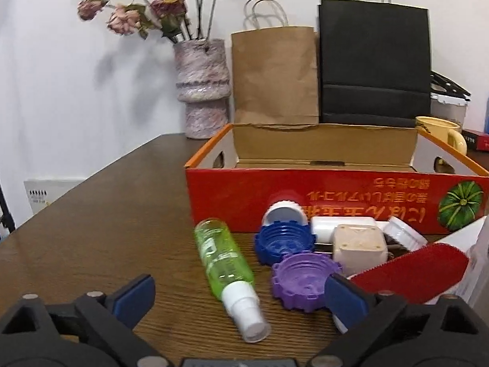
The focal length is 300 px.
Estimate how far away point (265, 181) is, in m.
0.272
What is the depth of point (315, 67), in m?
0.607
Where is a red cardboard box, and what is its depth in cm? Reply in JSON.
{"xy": [349, 171], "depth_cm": 25.5}
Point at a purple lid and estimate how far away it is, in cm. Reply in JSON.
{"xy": [298, 279], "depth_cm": 20.6}
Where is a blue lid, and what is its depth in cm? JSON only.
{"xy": [278, 239], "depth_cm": 25.3}
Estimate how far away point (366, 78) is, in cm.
55.6
